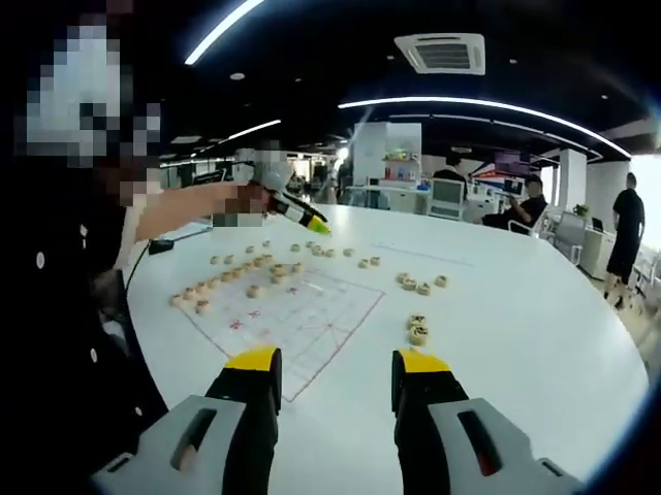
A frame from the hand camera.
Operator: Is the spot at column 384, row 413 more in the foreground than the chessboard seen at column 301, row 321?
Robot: yes
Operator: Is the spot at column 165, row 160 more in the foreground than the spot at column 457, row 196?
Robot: no
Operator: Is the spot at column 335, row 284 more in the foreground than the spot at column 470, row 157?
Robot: yes
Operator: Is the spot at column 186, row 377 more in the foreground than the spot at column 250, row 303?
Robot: yes
